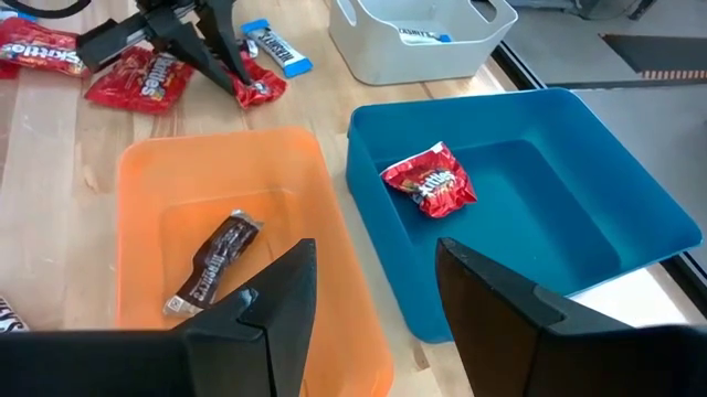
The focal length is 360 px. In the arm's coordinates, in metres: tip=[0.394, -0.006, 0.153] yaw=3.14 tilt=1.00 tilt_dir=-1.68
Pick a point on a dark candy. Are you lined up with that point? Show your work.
Dark candy: pixel (215, 265)
Spot straight below the gripper: (330, 366)
Gap right in the picture ≈ -0.081 m
Gap up in the picture ≈ 0.055 m
Picture right, in the arm's axes = (cos(yaw), sin(yaw)) = (cos(3.14), sin(3.14)) = (-1.000, 0.002)
Picture up, in the arm's axes = (-sin(yaw), cos(yaw)) = (-0.002, -1.000)
Move = gap right · picture right + gap up · picture up = -0.081 · (-1.000, 0.002) + 0.055 · (-0.002, -1.000) = (0.081, -0.055) m
Target = tip + move = (0.394, -0.006) + (0.081, -0.055) = (0.475, -0.061) m
Length of the move = √(0.081² + (-0.055)²) = 0.098 m
Lined up (within 0.02 m)? 0.098 ≥ 0.02, so no
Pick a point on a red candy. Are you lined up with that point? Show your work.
Red candy: pixel (430, 181)
Spot straight below the gripper: (330, 366)
Gap right in the picture ≈ 0.082 m
Gap up in the picture ≈ 0.150 m
Picture right, in the arm's axes = (cos(yaw), sin(yaw)) = (cos(3.14), sin(3.14)) = (-1.000, 0.002)
Picture up, in the arm's axes = (-sin(yaw), cos(yaw)) = (-0.002, -1.000)
Move = gap right · picture right + gap up · picture up = 0.082 · (-1.000, 0.002) + 0.150 · (-0.002, -1.000) = (-0.082, -0.150) m
Target = tip + move = (0.394, -0.006) + (-0.082, -0.150) = (0.312, -0.156) m
Length of the move = √((-0.082)² + (-0.150)²) = 0.171 m
Lined up (within 0.02 m)? 0.171 ≥ 0.02, so no
